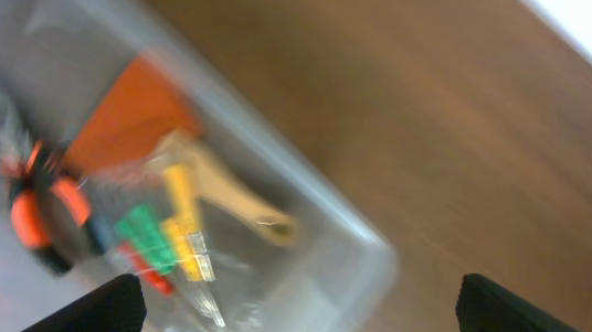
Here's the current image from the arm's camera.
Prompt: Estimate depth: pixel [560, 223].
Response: 0.348 meters

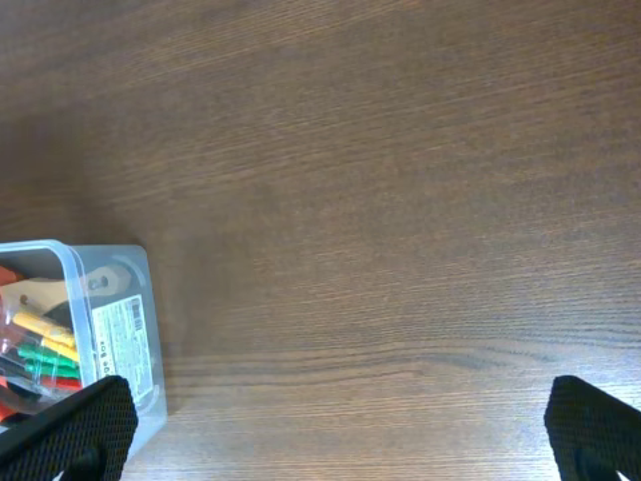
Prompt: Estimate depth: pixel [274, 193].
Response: 0.354 meters

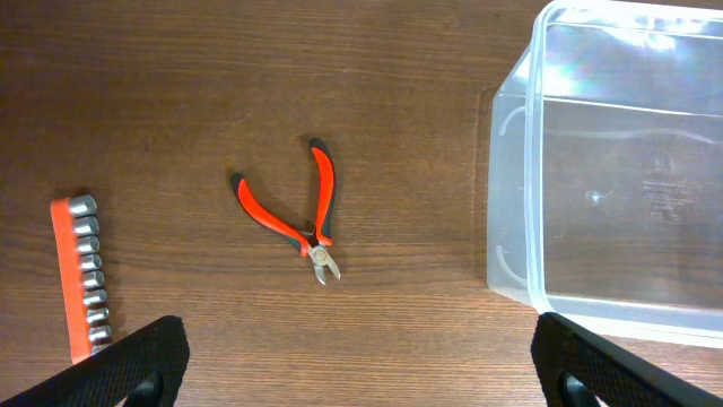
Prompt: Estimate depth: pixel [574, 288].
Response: 0.281 meters

